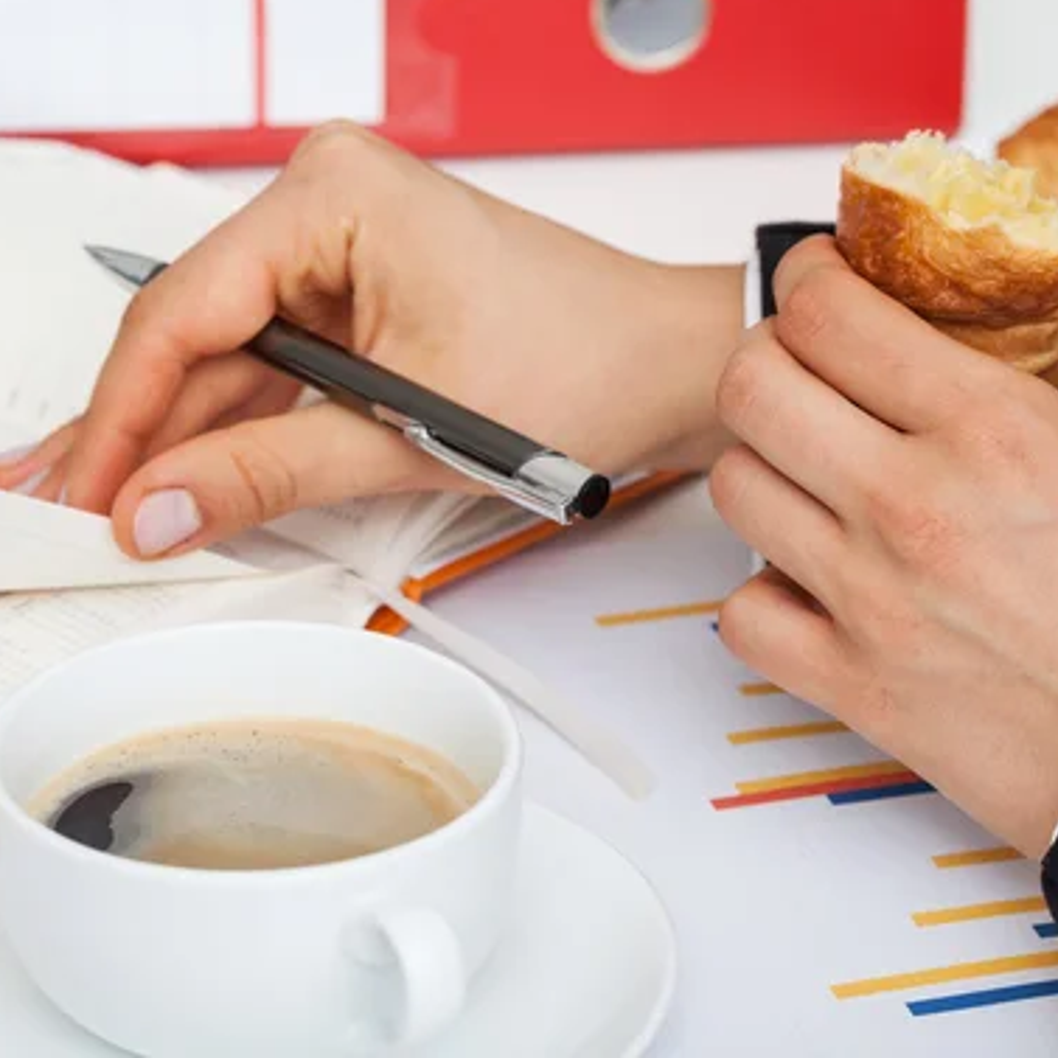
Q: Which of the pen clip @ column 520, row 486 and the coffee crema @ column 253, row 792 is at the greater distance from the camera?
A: The pen clip.
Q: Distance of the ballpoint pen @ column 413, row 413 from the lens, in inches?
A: 26.3 in.
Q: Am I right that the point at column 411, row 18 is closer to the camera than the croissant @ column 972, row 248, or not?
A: Nope.
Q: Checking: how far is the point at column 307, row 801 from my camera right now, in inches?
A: 21.4 in.
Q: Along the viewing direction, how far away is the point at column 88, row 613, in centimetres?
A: 64.6 cm.
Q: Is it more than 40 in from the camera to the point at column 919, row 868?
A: Nope.
